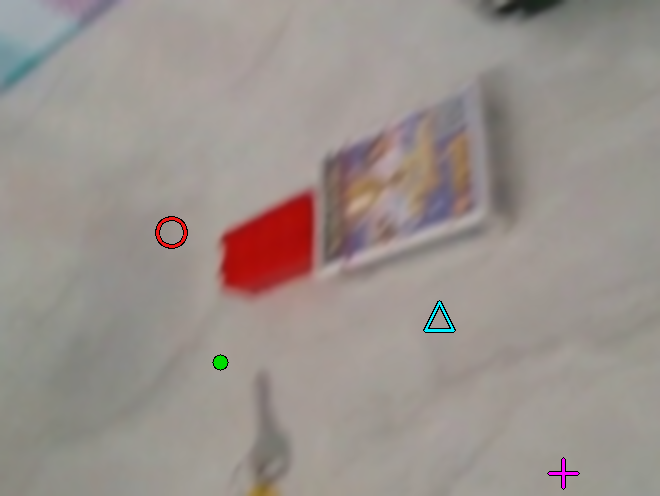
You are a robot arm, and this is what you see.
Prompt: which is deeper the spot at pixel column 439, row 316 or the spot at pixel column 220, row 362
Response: the spot at pixel column 220, row 362

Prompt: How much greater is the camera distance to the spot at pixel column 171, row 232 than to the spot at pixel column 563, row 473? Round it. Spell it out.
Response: twenty-two centimetres

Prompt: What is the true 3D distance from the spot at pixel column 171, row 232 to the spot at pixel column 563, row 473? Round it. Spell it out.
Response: twenty-nine centimetres

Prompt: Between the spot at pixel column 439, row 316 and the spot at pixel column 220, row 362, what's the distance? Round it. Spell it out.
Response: fourteen centimetres

